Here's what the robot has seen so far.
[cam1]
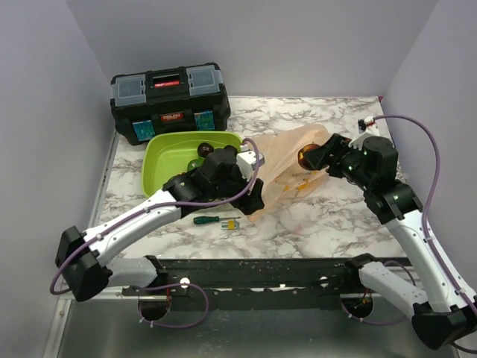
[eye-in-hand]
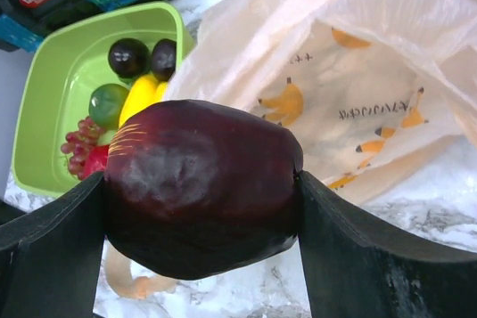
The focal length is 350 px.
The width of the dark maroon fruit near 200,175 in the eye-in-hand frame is 70 millimetres.
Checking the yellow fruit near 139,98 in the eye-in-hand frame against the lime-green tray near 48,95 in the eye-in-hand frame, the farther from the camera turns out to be the lime-green tray.
